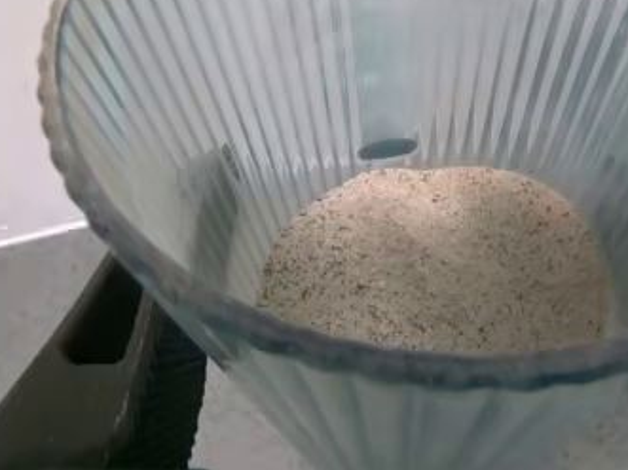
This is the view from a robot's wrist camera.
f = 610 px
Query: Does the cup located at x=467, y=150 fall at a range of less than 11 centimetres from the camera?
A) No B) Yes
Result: A)
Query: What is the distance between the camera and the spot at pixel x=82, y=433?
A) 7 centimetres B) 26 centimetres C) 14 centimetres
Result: A)
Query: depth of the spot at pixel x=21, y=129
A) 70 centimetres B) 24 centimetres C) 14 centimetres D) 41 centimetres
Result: D)
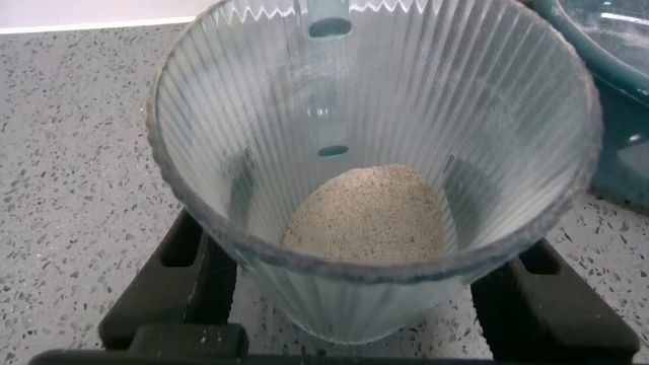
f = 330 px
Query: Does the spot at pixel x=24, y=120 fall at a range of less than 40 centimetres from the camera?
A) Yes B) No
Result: A)
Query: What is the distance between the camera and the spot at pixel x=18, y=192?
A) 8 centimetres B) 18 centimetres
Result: B)
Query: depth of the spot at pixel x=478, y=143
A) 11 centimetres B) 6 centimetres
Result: A)
